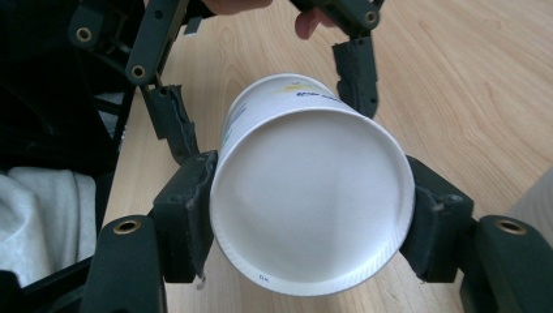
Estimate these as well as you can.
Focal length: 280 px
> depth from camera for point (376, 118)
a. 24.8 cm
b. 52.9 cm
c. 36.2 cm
a
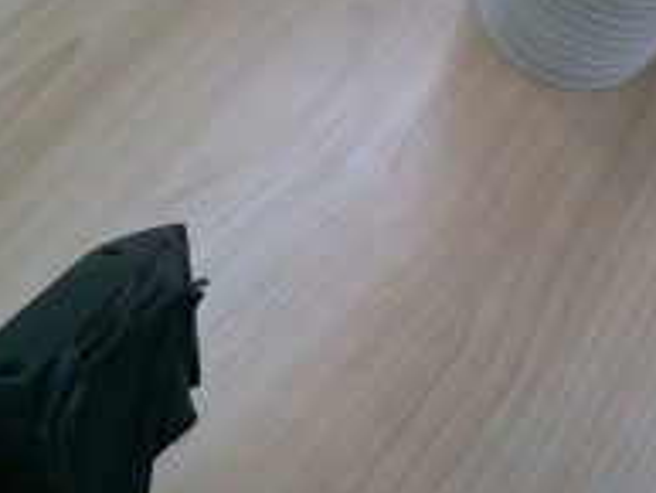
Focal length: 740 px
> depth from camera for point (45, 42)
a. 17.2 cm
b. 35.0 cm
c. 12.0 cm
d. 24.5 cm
d
